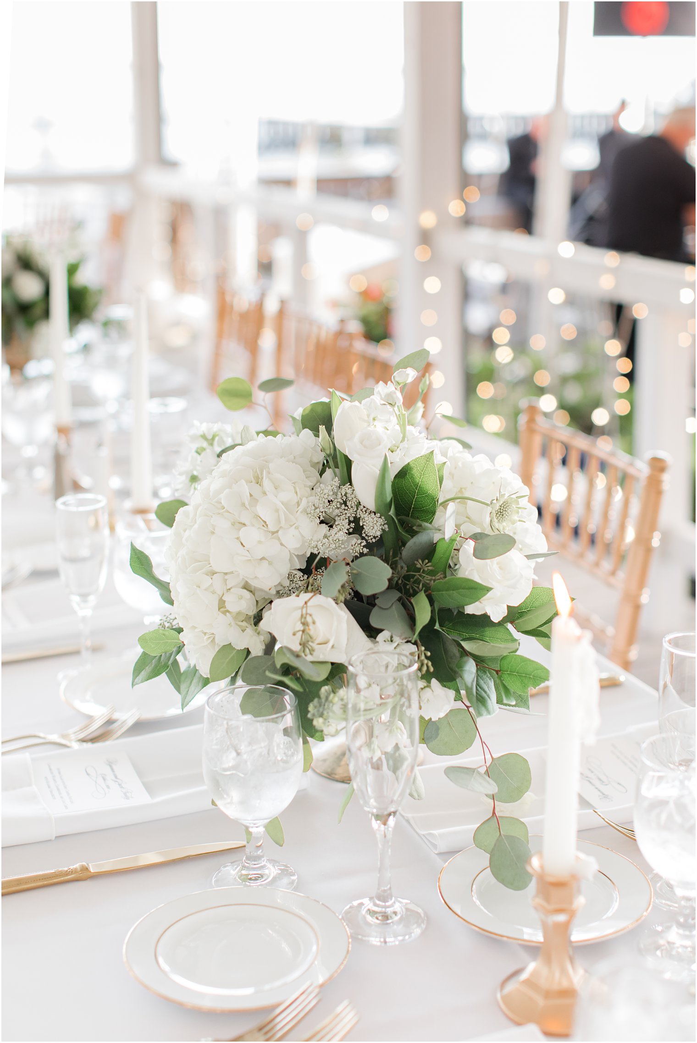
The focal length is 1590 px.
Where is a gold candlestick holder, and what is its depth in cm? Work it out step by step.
Pixel: (552, 961)
Edge pixels: (539, 1027), (558, 877)
Span in pixels = √((558 − 539)² + (1027 − 877)²) = 151 px
True span ≈ 9.9 cm
Distance = focal length × true span / span in pixels = 1590 × 9.9 / 151 = 104.2 cm
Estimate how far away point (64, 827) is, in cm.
127.5
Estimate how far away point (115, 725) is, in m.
1.44
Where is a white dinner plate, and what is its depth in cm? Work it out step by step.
Pixel: (236, 948)
Edge pixels: (123, 957), (349, 940)
Span in pixels = √((349 − 123)² + (957 − 940)²) = 227 px
True span ≈ 15.8 cm
Distance = focal length × true span / span in pixels = 1590 × 15.8 / 227 = 110.7 cm
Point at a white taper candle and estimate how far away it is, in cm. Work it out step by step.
Pixel: (141, 414)
Edge pixels: (141, 293), (141, 510)
Span in pixels = 510 − 293 = 217 px
True span ≈ 22.7 cm
Distance = focal length × true span / span in pixels = 1590 × 22.7 / 217 = 166.3 cm
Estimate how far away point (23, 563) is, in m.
1.88
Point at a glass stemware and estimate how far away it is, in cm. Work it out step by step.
Pixel: (383, 780)
Edge pixels: (381, 651), (383, 943)
Span in pixels = √((383 − 381)² + (943 − 651)²) = 292 px
True span ≈ 20.2 cm
Distance = focal length × true span / span in pixels = 1590 × 20.2 / 292 = 110.0 cm
